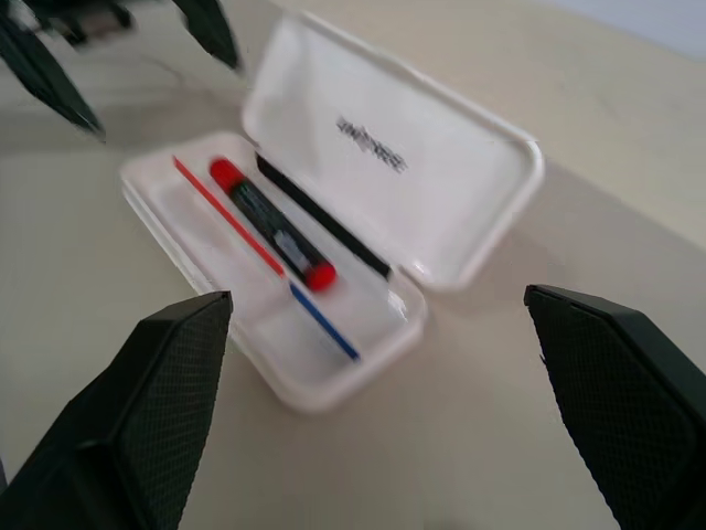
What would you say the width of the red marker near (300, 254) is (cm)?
1.7 cm.
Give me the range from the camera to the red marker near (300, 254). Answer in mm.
237 mm.
